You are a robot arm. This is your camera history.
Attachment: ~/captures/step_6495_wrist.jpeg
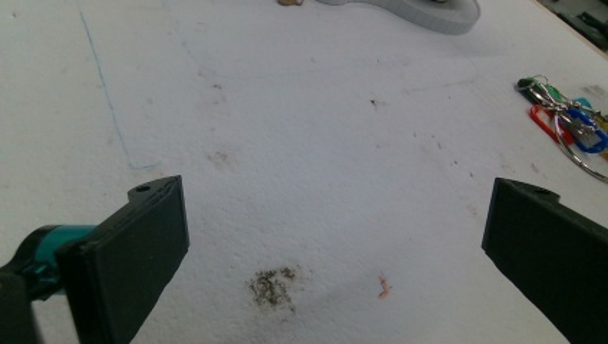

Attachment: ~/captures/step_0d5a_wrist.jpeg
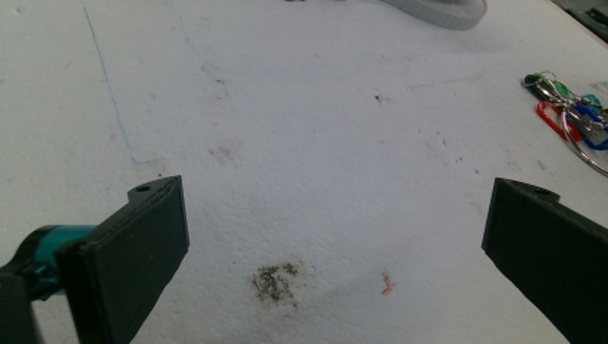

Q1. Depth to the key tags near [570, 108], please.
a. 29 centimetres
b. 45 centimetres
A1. a

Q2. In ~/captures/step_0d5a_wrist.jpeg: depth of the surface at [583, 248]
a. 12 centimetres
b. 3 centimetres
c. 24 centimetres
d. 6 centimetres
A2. d

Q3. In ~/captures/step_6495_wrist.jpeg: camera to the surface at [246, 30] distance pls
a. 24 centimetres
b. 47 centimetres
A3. a

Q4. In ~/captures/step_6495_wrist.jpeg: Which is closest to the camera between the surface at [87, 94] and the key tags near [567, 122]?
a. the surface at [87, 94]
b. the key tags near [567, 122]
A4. a

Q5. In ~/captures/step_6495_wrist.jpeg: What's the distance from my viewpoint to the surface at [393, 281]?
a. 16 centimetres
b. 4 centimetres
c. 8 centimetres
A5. a

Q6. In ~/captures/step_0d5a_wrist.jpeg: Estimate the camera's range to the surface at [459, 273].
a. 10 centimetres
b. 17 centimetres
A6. b

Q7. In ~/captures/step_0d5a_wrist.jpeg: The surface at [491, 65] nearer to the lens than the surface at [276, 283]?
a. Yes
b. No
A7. b

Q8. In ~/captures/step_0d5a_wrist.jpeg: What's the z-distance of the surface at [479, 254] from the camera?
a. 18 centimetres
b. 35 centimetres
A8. a

